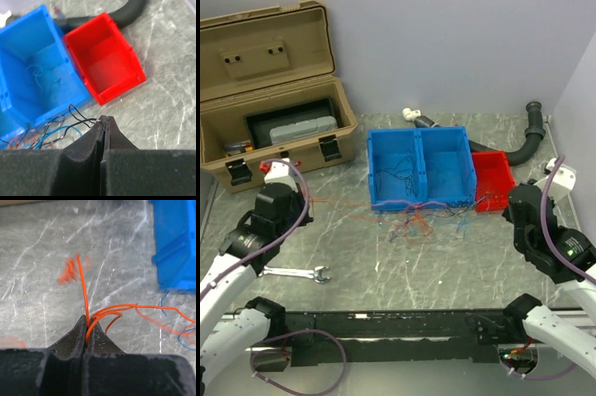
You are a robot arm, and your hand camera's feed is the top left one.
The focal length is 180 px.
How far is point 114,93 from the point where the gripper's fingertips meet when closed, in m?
0.244

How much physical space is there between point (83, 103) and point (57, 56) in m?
0.181

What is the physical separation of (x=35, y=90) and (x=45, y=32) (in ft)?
0.511

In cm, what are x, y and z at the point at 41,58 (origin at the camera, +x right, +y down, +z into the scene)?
(-15.8, -11.1, 51.6)

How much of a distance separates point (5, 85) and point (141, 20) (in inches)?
14.39

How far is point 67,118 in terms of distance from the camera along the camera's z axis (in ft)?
1.456

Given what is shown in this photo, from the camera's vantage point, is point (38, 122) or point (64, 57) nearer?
point (64, 57)

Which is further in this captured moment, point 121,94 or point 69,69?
point 121,94

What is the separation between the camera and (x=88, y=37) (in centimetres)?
44.4

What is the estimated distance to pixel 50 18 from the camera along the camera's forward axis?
0.402m

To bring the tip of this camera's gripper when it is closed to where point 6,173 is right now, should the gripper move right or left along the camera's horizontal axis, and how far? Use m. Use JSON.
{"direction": "left", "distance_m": 0.023}

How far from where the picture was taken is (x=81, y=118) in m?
0.433

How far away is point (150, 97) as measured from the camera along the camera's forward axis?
15.71 inches

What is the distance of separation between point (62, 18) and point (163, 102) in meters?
0.383

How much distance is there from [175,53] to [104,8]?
9.68 inches

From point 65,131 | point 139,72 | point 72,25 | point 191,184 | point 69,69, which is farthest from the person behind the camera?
point 72,25

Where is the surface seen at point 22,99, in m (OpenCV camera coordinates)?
(-0.165, 0.004, 0.407)

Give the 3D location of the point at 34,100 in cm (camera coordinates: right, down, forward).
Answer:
(-15.7, 0.7, 45.3)

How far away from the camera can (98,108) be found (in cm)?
42.7

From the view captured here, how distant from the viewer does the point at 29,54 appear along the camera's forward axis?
52.3 cm

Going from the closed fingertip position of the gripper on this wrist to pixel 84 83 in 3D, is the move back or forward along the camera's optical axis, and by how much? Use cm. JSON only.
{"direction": "forward", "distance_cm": 22.1}

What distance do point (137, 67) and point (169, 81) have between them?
0.090m

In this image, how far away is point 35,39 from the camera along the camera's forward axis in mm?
483

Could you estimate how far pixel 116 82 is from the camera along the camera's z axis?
1.418 feet

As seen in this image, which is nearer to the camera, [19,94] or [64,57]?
[64,57]

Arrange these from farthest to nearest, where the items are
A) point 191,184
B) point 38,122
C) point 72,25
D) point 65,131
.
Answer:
point 72,25
point 65,131
point 38,122
point 191,184

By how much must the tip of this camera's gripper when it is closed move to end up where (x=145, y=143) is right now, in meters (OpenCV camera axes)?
(0.095, 0.080, 0.225)
